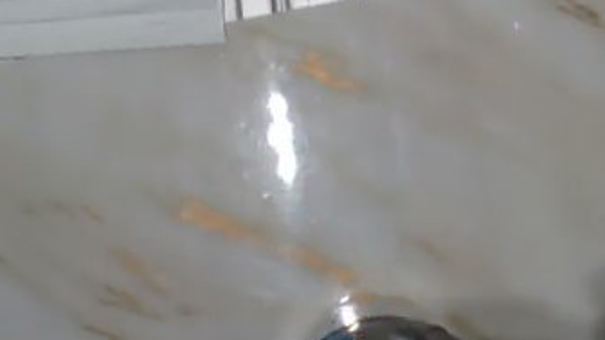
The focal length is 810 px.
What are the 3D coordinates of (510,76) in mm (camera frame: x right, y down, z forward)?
(104, -47, 413)

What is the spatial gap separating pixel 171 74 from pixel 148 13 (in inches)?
1.37

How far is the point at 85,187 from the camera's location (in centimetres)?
41.3

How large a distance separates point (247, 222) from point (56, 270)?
100 mm

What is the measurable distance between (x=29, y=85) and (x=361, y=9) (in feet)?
0.577

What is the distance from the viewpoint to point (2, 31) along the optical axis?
42.0 centimetres

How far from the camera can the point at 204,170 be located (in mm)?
412

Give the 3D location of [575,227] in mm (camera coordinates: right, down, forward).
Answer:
(133, 28, 406)

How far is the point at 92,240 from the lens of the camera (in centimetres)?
41.0

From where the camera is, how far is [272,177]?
411 mm

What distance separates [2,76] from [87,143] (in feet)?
0.189

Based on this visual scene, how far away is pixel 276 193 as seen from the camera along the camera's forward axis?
0.411m

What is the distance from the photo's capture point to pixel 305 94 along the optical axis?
1.361ft

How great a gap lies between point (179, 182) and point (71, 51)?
9.0 cm

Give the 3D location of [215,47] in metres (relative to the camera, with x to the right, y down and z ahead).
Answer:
(-0.045, -0.063, 0.418)

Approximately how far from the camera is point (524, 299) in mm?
404

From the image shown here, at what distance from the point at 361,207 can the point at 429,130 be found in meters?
0.052

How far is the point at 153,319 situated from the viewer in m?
0.406
